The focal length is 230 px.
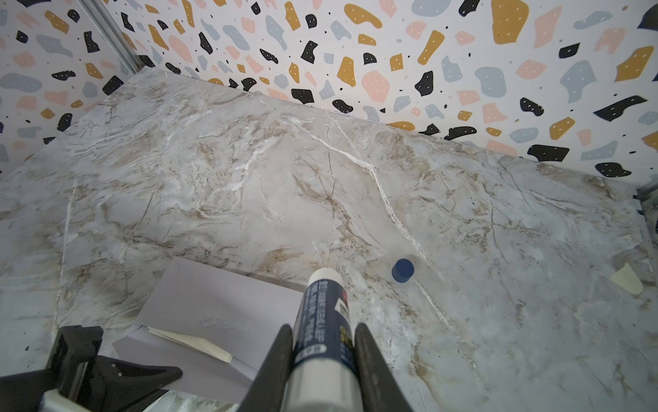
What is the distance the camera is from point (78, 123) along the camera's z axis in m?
0.547

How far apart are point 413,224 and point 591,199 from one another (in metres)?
0.293

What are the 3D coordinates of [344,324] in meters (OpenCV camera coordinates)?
(0.008, 0.043, 0.088)

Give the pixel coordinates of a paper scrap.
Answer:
(629, 278)

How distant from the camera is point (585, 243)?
0.341m

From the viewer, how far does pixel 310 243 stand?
14.36 inches

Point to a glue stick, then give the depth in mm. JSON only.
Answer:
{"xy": [321, 307], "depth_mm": 94}

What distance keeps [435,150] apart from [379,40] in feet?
0.690

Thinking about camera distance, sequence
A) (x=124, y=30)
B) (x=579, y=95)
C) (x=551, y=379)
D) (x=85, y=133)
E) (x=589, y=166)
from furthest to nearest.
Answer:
1. (x=124, y=30)
2. (x=85, y=133)
3. (x=589, y=166)
4. (x=579, y=95)
5. (x=551, y=379)

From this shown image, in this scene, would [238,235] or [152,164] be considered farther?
[152,164]

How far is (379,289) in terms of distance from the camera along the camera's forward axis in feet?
1.066

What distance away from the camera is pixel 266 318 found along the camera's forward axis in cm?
31.4

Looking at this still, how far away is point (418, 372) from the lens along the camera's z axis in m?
0.276

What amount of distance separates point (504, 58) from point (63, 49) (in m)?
0.919

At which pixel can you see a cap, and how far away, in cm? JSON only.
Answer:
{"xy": [402, 270], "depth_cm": 31.3}

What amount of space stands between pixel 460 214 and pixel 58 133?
0.927 meters

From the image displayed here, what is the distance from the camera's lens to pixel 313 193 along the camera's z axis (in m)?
0.411

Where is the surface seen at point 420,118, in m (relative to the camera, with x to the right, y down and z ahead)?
(0.198, -0.163, 0.475)

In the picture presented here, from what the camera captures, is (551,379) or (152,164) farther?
(152,164)

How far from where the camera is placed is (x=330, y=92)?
51.3cm
